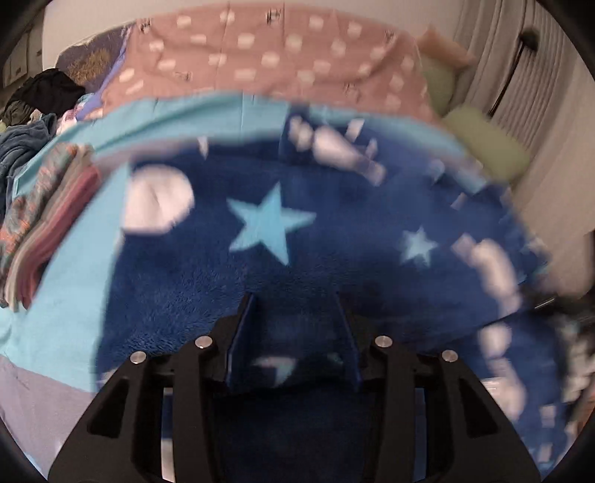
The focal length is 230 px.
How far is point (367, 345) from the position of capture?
0.077 meters

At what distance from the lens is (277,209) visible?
154mm

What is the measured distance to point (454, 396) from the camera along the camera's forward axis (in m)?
0.046

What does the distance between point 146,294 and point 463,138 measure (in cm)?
131.6

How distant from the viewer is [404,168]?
212 mm

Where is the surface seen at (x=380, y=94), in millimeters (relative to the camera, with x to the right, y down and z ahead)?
(346, -599, 747)

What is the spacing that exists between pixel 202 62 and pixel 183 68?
7.5 centimetres

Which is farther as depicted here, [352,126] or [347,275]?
[352,126]

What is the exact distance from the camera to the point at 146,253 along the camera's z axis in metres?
0.113

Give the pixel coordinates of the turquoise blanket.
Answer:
(71, 282)

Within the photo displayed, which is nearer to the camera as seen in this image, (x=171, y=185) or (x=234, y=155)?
(x=171, y=185)

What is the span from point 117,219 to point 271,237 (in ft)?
0.485

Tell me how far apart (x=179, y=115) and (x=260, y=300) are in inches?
20.46

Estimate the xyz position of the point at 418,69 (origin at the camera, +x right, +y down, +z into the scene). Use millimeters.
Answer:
(650, -911, 824)

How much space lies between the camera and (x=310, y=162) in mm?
185

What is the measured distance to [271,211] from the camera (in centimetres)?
15.2

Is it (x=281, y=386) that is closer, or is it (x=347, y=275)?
(x=281, y=386)

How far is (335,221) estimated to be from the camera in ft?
0.521
